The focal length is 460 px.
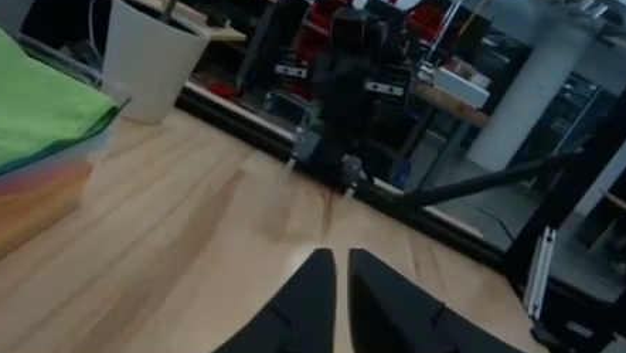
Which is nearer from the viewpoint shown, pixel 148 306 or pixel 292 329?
pixel 292 329

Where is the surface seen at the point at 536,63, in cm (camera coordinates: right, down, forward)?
(256.0, -129.8, 533.5)

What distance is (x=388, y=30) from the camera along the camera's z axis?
2.001 ft

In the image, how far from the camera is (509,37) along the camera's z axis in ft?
17.600

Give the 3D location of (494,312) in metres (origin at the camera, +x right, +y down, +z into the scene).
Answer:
(0.249, 0.187, 0.623)

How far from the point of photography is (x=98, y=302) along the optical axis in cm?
30.8

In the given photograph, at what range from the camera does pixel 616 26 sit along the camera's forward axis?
5.221m

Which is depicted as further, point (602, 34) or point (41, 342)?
point (602, 34)

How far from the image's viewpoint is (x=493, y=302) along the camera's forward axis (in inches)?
25.69

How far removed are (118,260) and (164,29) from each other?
0.330 metres

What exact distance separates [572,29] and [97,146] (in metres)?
6.040

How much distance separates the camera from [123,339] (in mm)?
292

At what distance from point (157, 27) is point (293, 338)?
58.3 centimetres

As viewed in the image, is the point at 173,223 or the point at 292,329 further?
the point at 173,223

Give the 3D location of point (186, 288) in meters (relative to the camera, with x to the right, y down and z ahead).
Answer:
(-0.103, 0.091, 0.365)

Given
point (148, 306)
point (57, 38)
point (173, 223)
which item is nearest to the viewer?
point (148, 306)

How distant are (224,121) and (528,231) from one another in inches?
21.32

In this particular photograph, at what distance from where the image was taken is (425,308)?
2.89 inches

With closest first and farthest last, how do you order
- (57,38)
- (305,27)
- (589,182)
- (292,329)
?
(292,329) < (589,182) < (57,38) < (305,27)

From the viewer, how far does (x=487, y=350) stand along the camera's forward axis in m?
0.061

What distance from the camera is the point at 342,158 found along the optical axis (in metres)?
0.751

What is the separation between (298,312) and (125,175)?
456 millimetres

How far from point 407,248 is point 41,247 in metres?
0.490
